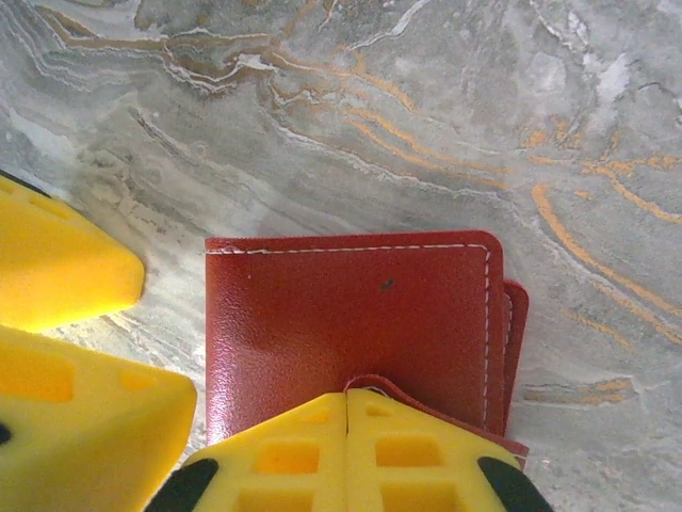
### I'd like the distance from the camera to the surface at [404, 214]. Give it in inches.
4.1 inches.

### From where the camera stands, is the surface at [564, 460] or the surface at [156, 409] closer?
The surface at [156, 409].

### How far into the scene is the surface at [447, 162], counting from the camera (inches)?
3.9 inches.

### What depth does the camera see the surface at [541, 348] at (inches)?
3.9 inches.

